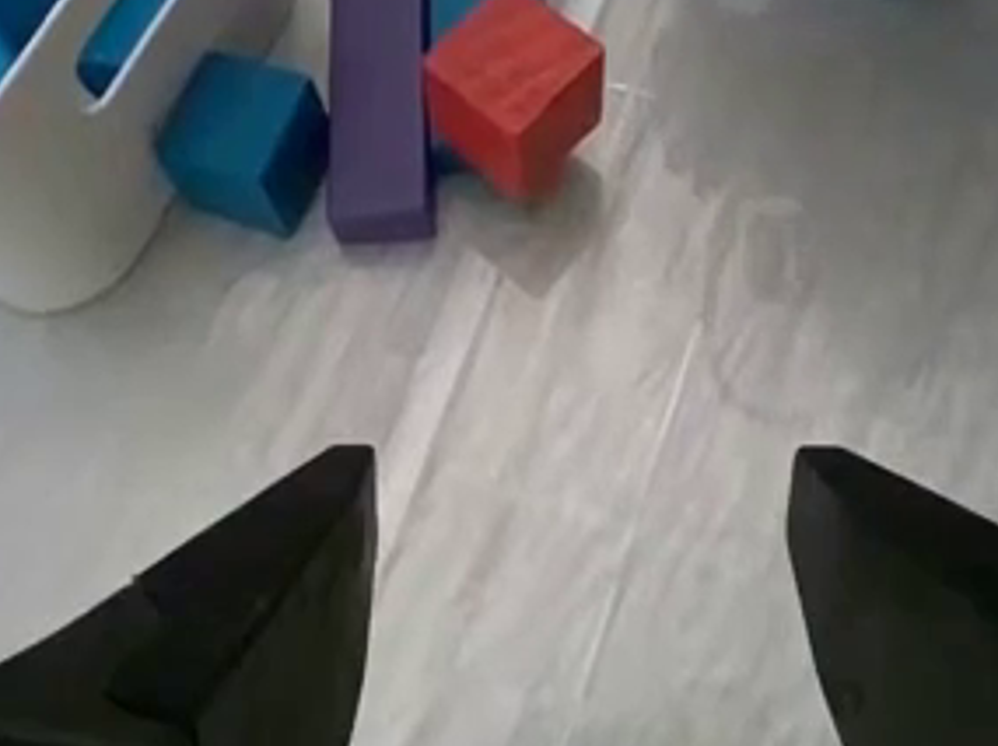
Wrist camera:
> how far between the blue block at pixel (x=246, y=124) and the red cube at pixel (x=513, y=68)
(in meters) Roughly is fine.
It's about 0.07 m.
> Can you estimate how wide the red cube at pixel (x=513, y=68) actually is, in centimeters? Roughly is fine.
Approximately 4 cm.
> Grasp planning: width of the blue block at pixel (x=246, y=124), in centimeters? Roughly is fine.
About 4 cm.
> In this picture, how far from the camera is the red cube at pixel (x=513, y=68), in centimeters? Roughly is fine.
Roughly 25 cm from the viewpoint.
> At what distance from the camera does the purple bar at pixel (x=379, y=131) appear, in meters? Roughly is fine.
Its depth is about 0.28 m.
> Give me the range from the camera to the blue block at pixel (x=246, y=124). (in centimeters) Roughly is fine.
Roughly 27 cm.
